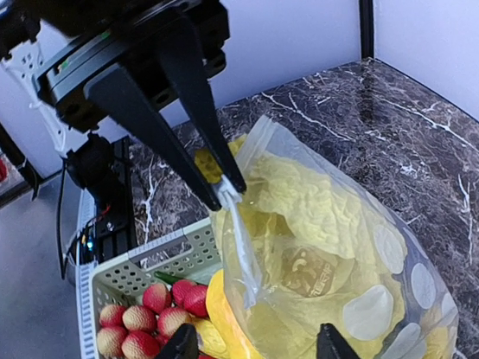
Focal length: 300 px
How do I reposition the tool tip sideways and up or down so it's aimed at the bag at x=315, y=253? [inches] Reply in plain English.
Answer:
Just 1.0 in right and 0.1 in up.
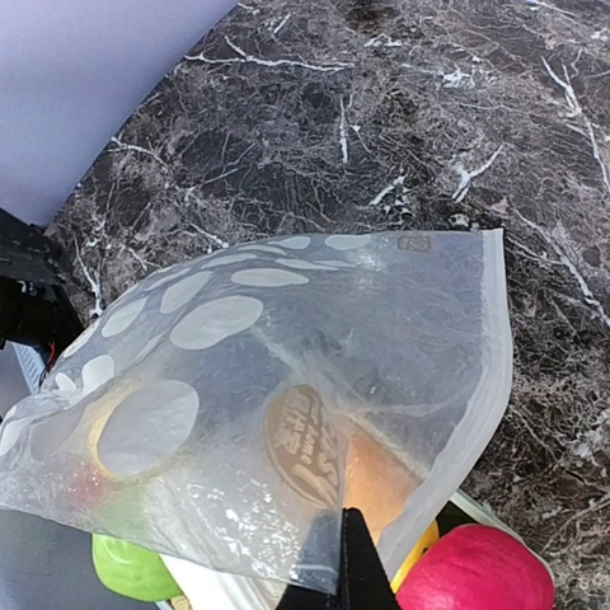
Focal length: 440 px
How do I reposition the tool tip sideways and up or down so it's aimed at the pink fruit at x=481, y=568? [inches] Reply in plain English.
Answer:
Just 2.4 in right and 3.2 in down.
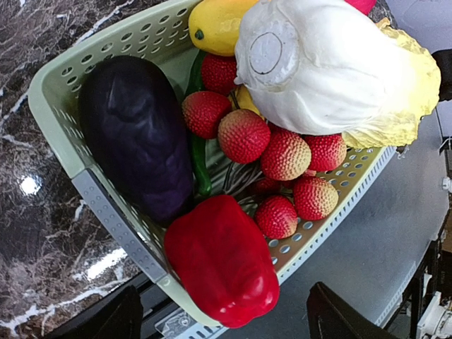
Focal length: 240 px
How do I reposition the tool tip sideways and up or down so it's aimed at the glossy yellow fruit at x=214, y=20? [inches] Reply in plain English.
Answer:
Just 0.3 in left and 4.7 in up.
